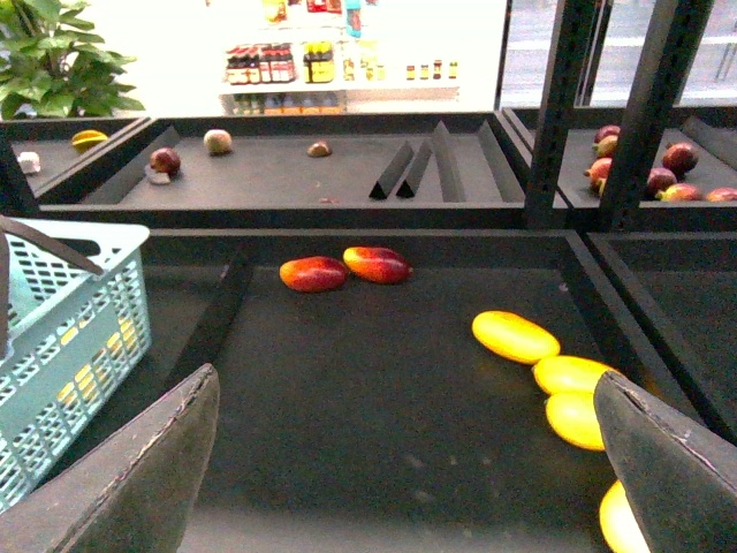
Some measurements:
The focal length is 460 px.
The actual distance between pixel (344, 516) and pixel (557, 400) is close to 28.8 cm.
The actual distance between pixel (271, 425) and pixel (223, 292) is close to 29.1 cm.
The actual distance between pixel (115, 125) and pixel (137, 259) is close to 123.0 cm.
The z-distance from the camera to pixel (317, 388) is 64.1 cm.
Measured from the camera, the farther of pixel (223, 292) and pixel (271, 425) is pixel (223, 292).
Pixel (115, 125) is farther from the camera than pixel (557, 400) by 102.3 cm.
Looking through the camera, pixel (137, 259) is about 62.3 cm away.
